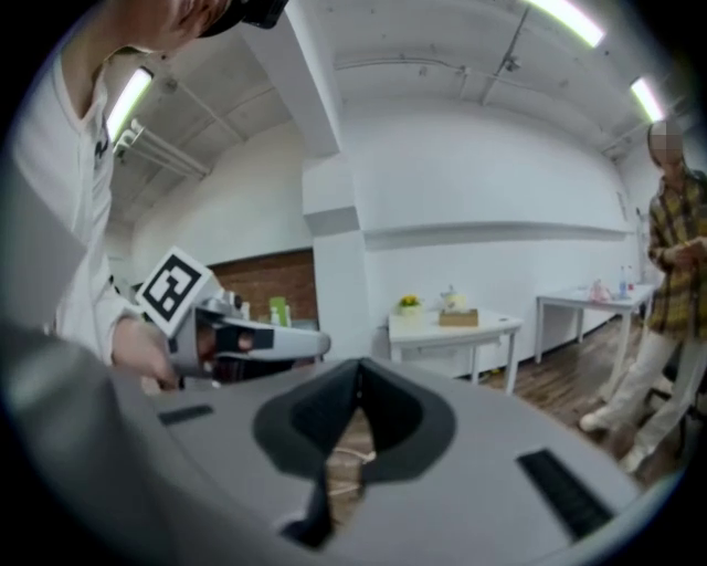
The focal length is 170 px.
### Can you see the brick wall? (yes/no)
yes

